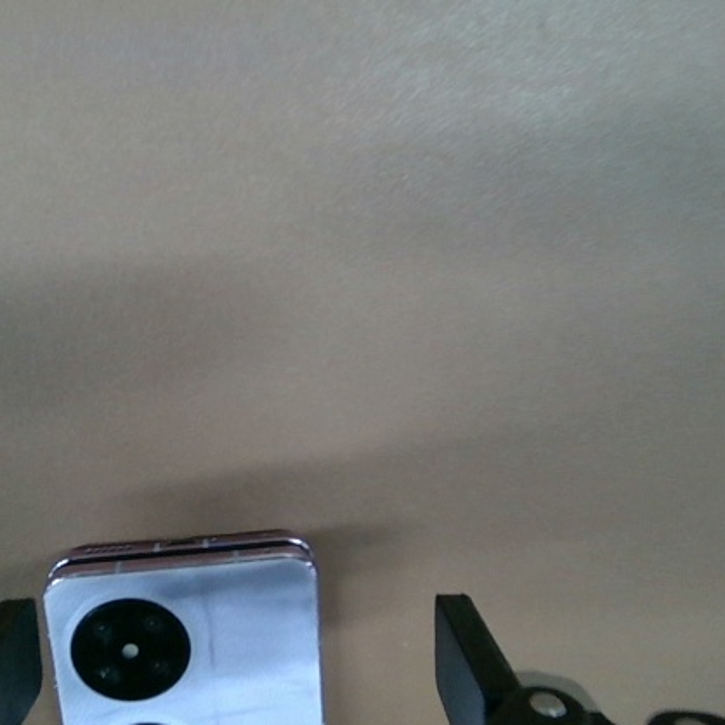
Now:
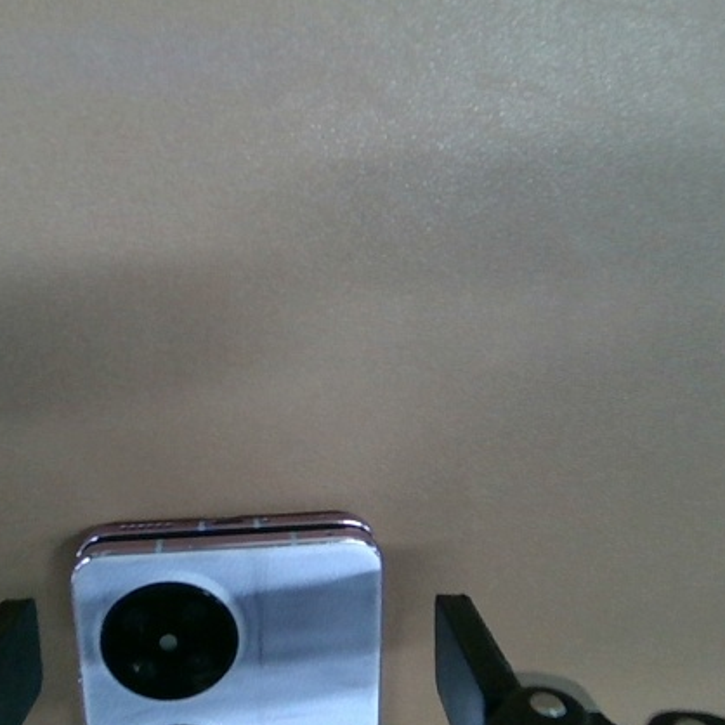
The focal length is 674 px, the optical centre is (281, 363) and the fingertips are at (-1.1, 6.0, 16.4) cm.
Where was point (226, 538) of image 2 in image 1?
[177, 558]
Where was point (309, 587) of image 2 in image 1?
[251, 599]
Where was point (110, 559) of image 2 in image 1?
[75, 580]
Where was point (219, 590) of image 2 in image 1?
[172, 604]
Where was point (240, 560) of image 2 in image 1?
[189, 577]
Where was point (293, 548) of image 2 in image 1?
[236, 566]
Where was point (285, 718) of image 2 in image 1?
[237, 714]
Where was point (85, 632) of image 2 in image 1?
[57, 643]
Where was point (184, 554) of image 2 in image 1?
[140, 573]
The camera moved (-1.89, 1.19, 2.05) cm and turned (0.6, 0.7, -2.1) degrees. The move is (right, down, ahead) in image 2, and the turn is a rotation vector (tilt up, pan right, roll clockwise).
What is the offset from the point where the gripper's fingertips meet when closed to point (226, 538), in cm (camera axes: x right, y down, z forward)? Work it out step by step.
In image 1: (177, 558)
Lens distortion: small
Corrected for the turn = (177, 558) rotated by (-0.6, -0.7, 2.1) degrees = (161, 562)
Disparity in x = 161 - 226 = -65 px
Pixels from centre = 161 - 281 = -120 px
Depth = (focal length * move right - pixels from centre * move ahead) / disparity = (674 * (-1.89) - (-120) * 2.05) / (-65) = (-1273.86 - (-246)) / (-65) = -1027.86 / (-65) = 15.8 cm
Right of the camera = (x - centre x) * depth / focal length = (226 - 281) * 15.8 / 674 = -1.3 cm
Down from the camera = (y - centre y) * depth / focal length = (538 - 363) * 15.8 / 674 = 4.1 cm
Offset = (right, down, depth) - fingertips = (-1.3, 4.1, 15.8) - (-1.1, 6.0, 16.4) = (-0.2, -1.9, -0.6) cm
Between the fingers? no
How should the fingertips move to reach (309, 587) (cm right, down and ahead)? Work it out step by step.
In image 1: (251, 599)
Lens distortion: small
Corrected for the turn = (251, 599) rotated by (-0.6, -0.7, 2.1) degrees = (234, 606)
Disparity in x = 234 - 309 = -75 px
Pixels from centre = 234 - 281 = -47 px
Depth = (focal length * move right - pixels from centre * move ahead) / disparity = (674 * (-1.89) - (-47) * 2.05) / (-75) = (-1273.86 - (-96.35)) / (-75) = -1177.51 / (-75) = 15.7 cm
Right of the camera = (x - centre x) * depth / focal length = (309 - 281) * 15.7 / 674 = 0.7 cm
Down from the camera = (y - centre y) * depth / focal length = (587 - 363) * 15.7 / 674 = 5.2 cm
Offset = (right, down, depth) - fingertips = (0.7, 5.2, 15.7) - (-1.1, 6.0, 16.4) = (1.8, -0.8, -0.7) cm
Between the fingers? yes
